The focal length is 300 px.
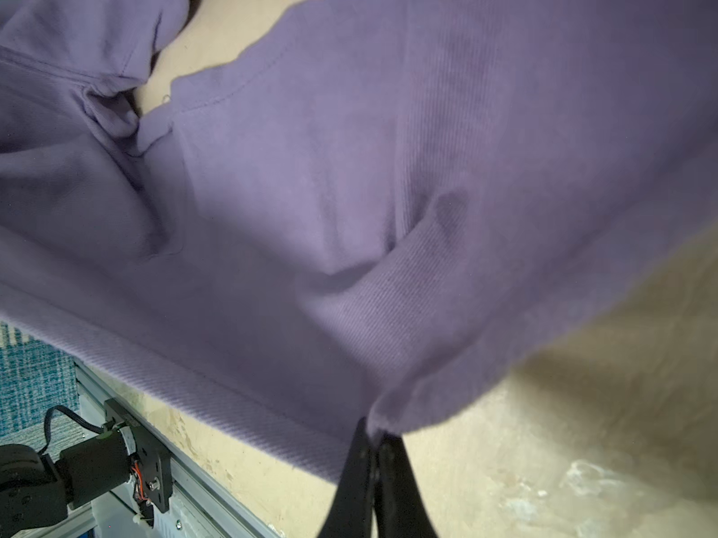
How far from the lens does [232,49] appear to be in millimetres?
196

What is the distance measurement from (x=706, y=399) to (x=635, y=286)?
0.114 feet

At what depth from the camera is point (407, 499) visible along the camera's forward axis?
0.208 feet

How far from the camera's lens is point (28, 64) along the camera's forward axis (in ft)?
0.89

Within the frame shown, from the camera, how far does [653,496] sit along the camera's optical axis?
9.2 cm

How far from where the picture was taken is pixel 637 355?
91 millimetres

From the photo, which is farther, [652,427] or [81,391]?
[81,391]

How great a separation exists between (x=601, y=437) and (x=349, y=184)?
13.3 cm

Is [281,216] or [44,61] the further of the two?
[44,61]

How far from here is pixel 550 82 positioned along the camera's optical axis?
9.1 centimetres

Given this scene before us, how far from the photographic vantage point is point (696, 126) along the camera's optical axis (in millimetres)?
77

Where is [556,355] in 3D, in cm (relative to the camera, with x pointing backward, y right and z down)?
(-10.5, 7.1, 2.9)

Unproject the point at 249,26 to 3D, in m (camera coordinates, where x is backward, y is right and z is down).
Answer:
(-0.183, -0.065, -0.136)

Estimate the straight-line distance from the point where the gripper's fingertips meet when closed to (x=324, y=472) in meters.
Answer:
0.03

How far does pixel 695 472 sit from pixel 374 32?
7.18 inches

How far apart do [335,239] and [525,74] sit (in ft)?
0.32

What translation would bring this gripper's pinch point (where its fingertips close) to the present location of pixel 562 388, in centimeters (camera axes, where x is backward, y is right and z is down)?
(-1.0, 6.9, -0.9)

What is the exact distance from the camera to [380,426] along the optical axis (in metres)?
0.09

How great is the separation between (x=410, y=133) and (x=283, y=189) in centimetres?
8.1

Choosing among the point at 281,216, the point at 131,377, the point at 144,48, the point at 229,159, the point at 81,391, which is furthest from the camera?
the point at 81,391

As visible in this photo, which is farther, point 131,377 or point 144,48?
point 144,48

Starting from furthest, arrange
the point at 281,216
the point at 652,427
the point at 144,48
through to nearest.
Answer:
the point at 144,48 → the point at 281,216 → the point at 652,427

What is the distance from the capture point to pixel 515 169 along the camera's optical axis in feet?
0.33

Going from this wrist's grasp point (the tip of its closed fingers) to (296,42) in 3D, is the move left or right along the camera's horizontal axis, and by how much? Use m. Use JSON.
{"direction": "left", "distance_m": 0.035}

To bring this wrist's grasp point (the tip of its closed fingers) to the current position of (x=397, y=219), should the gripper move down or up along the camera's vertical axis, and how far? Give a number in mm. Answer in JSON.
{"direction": "up", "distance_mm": 69}

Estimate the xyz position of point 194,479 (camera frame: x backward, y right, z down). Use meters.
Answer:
(-0.319, -0.166, 0.199)
